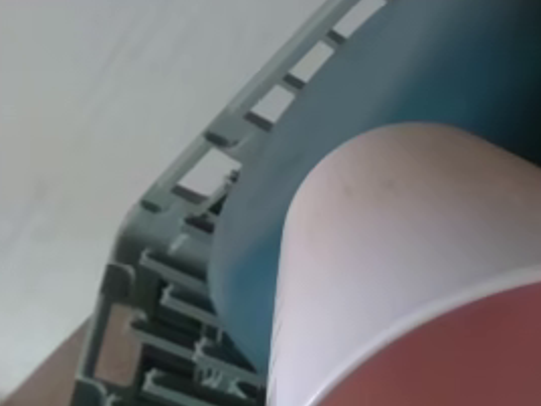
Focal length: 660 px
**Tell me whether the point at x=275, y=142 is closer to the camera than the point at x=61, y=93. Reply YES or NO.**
YES

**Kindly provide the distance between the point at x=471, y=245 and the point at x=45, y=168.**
Roughly 625 millimeters in a straight line.

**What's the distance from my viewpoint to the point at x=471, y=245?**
Somewhere near 84 millimeters.

